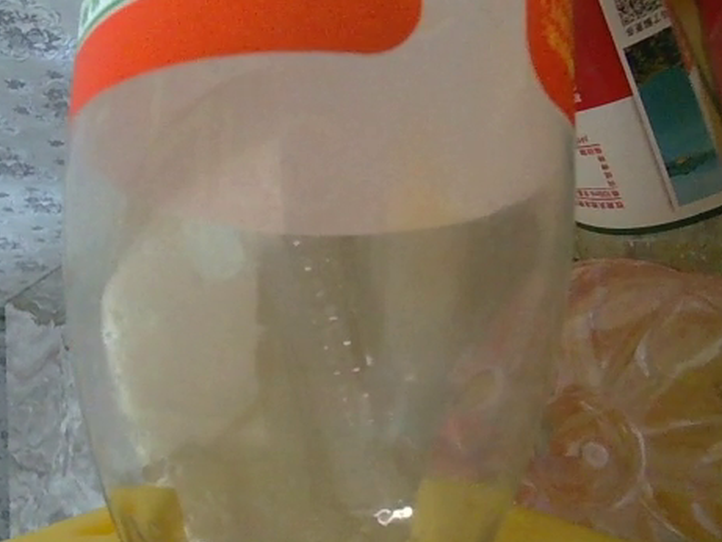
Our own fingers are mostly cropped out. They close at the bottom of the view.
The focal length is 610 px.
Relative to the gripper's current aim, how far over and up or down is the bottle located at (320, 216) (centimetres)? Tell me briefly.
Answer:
About 0.2 centimetres to the right and 5.2 centimetres up.
